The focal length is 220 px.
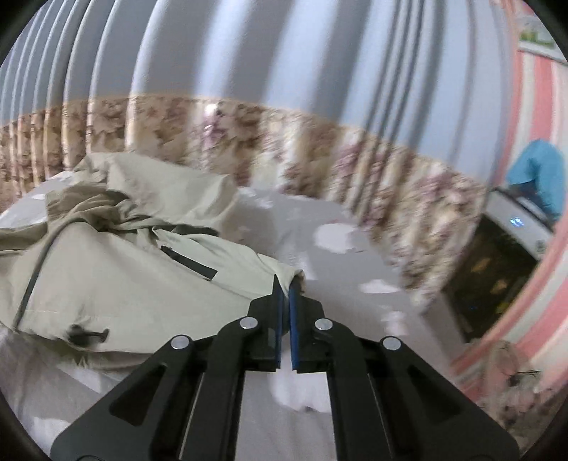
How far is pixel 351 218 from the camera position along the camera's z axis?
1.992 ft

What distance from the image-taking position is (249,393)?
0.550ft

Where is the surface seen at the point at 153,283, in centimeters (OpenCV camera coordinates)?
(-14.9, 6.4, 21.3)

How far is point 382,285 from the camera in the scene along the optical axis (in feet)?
1.187

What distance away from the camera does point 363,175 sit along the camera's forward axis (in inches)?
27.30

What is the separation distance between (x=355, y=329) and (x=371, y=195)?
595 mm

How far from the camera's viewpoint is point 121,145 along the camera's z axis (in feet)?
1.971

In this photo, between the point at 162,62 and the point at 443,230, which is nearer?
the point at 162,62

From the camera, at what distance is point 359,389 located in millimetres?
46

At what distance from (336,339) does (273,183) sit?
678 mm

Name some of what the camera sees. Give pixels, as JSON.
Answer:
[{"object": "dark appliance", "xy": [497, 262]}]

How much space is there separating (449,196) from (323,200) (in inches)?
19.99

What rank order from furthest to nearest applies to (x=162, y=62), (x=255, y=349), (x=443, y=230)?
(x=443, y=230), (x=162, y=62), (x=255, y=349)

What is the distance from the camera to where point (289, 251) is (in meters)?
0.396

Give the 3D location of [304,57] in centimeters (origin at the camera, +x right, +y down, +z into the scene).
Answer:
(6.1, -51.0, 51.5)

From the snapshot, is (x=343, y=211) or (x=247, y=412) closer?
(x=247, y=412)

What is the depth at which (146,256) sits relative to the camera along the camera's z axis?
242 millimetres

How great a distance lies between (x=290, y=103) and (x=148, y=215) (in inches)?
20.41
